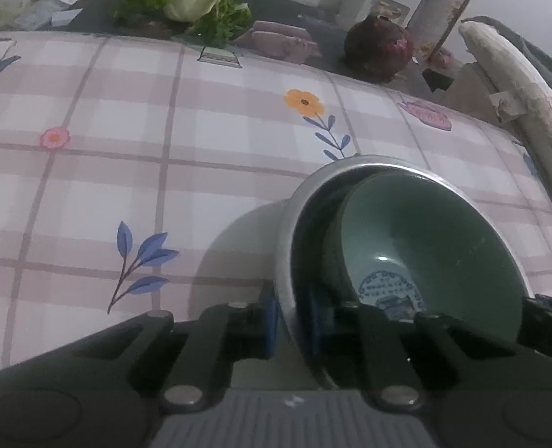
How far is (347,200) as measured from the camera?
0.565 ft

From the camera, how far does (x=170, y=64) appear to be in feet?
0.905

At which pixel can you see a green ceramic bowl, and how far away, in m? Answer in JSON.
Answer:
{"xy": [426, 250], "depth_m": 0.213}

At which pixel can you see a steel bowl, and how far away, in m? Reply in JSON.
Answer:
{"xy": [289, 241], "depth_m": 0.150}

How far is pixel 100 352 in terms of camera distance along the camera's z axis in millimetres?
75

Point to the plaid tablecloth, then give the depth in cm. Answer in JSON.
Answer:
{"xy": [93, 162], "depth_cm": 20.1}

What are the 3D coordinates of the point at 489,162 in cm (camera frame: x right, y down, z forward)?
(24.1, -6.7, 36.1)

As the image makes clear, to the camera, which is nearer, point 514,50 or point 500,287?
point 500,287

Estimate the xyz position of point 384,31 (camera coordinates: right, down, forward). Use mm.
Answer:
(145, -259, 429)

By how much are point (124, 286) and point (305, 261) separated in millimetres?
90

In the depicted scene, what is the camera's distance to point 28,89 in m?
0.214

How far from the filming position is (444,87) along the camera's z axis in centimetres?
73.5

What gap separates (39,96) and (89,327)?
0.175m

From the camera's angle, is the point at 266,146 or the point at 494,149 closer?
the point at 266,146

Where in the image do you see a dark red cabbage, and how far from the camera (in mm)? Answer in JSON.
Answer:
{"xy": [380, 51], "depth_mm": 436}

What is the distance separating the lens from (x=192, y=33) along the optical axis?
0.392 meters

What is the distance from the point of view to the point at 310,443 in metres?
0.050

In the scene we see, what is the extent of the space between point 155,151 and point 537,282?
0.335 meters

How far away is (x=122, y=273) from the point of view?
0.171 m

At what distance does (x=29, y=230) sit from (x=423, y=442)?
0.644 feet
